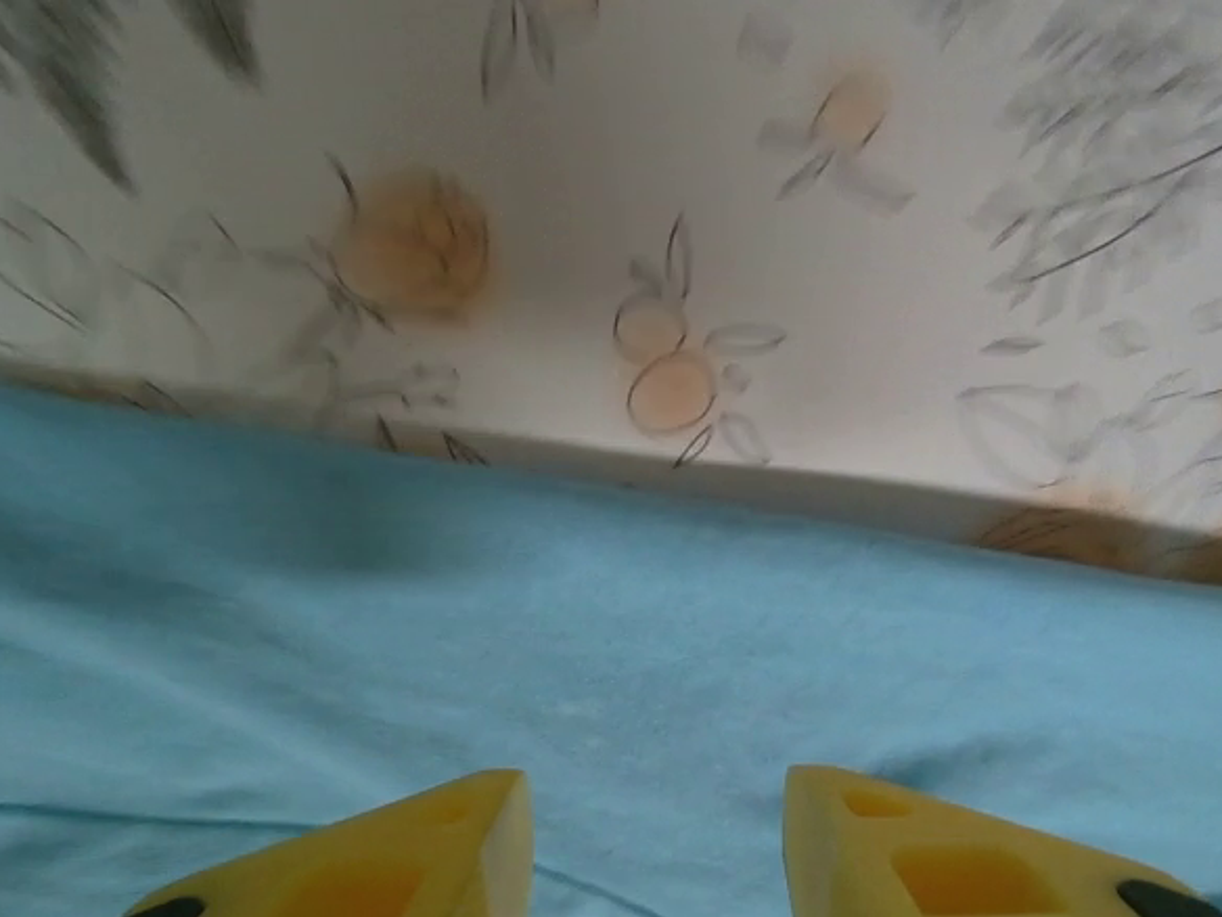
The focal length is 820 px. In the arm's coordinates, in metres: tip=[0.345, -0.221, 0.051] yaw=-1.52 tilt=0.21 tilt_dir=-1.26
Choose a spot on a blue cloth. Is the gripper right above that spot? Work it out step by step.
Blue cloth: pixel (243, 639)
Where the gripper would land: (619, 671)
Offset right in the image ≈ -0.053 m
Offset up in the image ≈ 0.006 m
Image right, in the arm's axes = (cos(yaw), sin(yaw)) = (cos(-1.52), sin(-1.52)) = (0.051, -0.999)
Image up, in the arm's axes = (-sin(yaw), cos(yaw)) = (0.999, 0.051)
Move = offset right × image right + offset up × image up = -0.053 × (0.051, -0.999) + 0.006 × (0.999, 0.051) = (0.003, 0.053) m
Target = tip + move = (0.345, -0.221) + (0.003, 0.053) = (0.348, -0.168) m
Length of the move = √(0.003² + 0.053²) = 0.053 m
Lined up (within 0.02 m)? 0.053 ≥ 0.02, so no
